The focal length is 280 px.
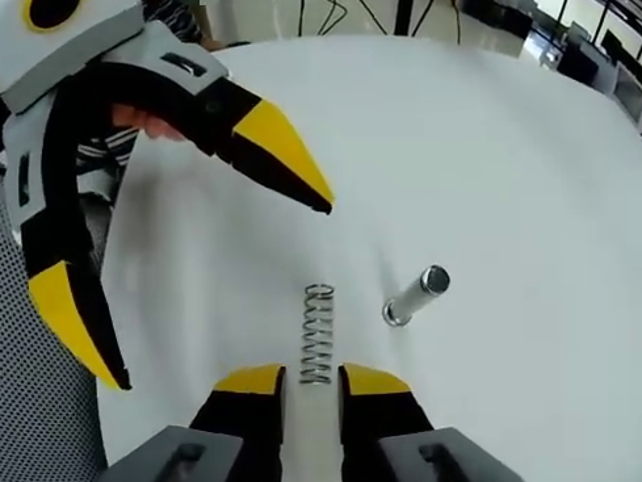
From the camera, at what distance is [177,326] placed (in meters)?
0.139

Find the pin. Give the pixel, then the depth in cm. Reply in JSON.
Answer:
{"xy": [414, 296], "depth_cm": 11.1}

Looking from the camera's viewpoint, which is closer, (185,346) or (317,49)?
(185,346)

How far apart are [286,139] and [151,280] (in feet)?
0.414

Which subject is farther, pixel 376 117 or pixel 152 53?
pixel 376 117

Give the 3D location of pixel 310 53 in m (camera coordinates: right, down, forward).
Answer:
(-0.009, -0.234, 0.289)

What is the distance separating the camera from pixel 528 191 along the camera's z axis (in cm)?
19.1

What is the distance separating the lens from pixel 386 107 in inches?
9.14

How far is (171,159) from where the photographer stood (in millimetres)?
201

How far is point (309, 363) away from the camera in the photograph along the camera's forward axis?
0.132m

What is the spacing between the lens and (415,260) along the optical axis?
0.160 metres

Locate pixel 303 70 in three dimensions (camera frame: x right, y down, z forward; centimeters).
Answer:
(-1.6, -18.9, 26.5)

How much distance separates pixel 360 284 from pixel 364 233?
33mm

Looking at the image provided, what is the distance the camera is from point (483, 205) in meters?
0.181

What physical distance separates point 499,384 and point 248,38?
2483 millimetres

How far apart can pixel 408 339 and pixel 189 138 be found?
14.5 cm

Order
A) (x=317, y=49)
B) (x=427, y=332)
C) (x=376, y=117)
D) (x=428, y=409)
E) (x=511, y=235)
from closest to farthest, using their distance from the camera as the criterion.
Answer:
(x=428, y=409) → (x=427, y=332) → (x=511, y=235) → (x=376, y=117) → (x=317, y=49)

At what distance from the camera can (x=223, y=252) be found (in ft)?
0.530

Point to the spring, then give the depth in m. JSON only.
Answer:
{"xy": [317, 323], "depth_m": 0.142}
